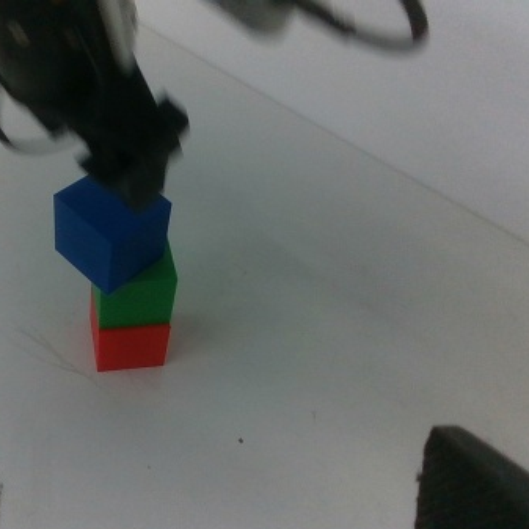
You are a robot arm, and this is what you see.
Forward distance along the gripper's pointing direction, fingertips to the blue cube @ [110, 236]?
0.294m
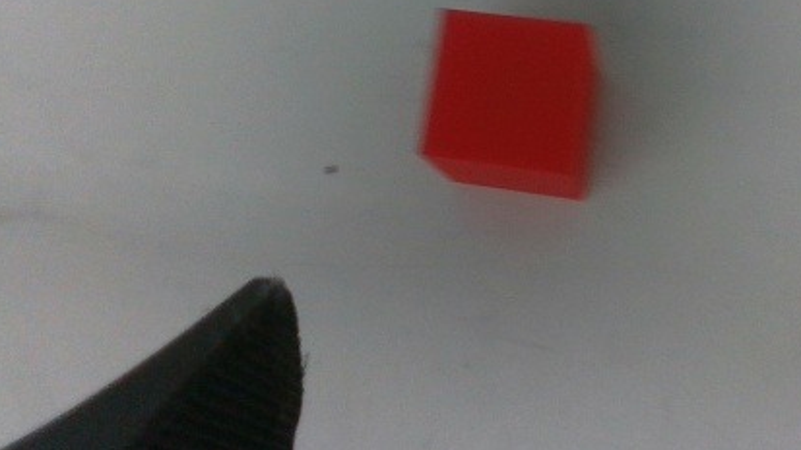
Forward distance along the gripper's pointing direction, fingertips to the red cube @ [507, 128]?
0.149m
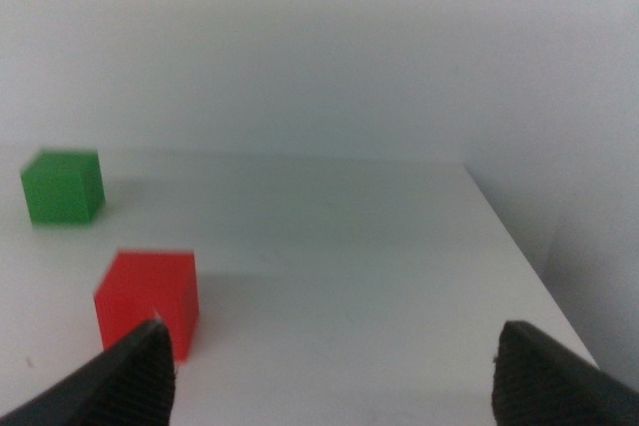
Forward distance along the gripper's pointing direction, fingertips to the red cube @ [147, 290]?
0.181m
